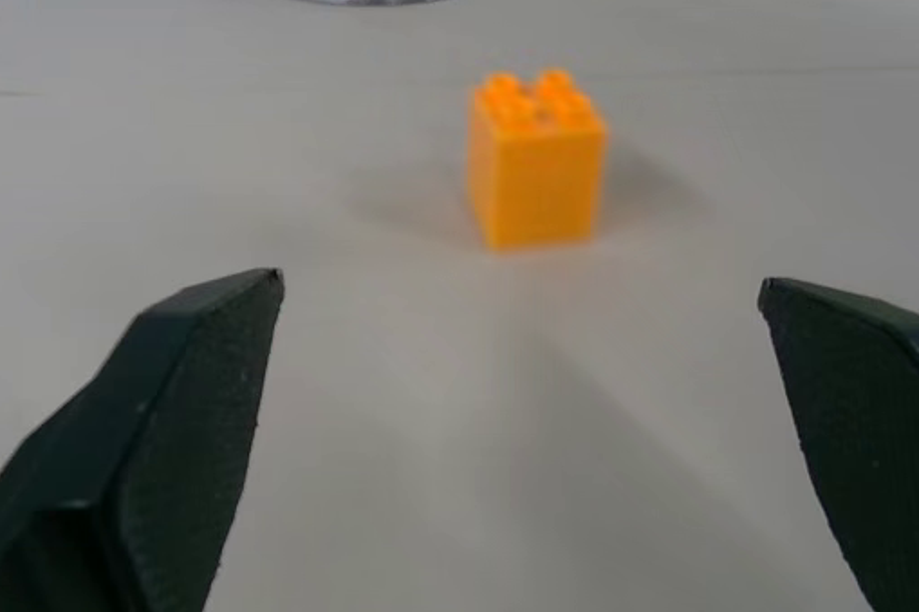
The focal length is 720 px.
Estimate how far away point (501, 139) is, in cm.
19.8
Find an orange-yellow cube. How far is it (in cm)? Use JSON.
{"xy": [537, 138], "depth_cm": 20.0}
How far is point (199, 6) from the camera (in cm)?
38.5
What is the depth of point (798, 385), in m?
0.094
